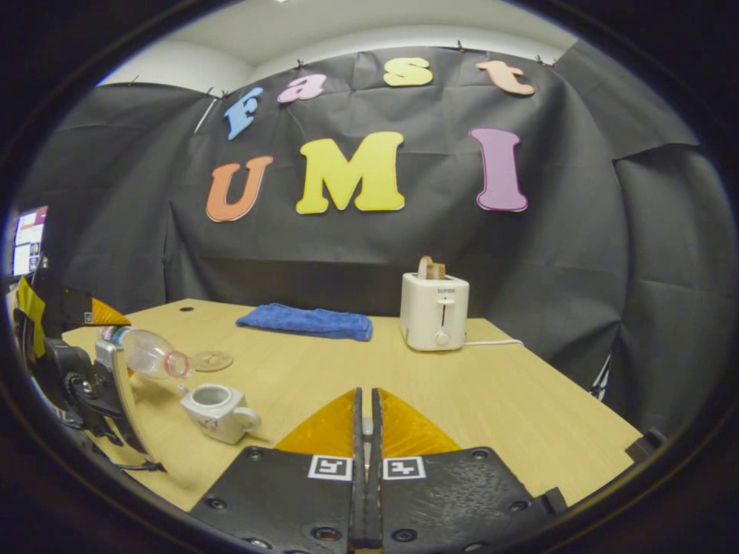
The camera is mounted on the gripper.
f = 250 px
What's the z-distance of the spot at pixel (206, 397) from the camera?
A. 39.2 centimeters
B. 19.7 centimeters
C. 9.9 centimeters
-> B
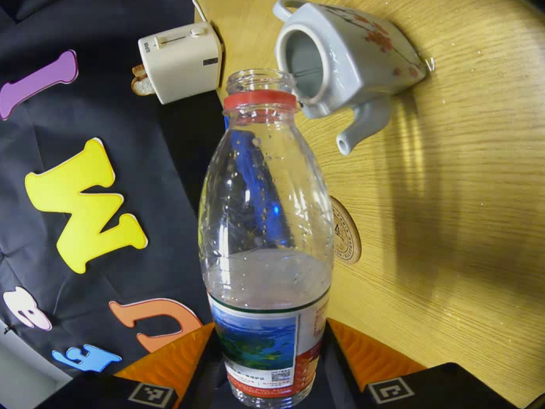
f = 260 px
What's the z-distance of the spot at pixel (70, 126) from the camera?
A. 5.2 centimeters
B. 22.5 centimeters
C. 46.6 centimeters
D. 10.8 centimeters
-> C
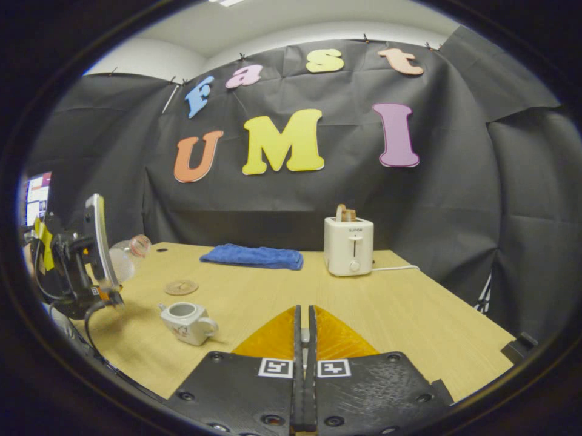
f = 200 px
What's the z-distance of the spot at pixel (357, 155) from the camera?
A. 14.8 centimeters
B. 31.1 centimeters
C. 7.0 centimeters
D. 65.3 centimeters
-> D
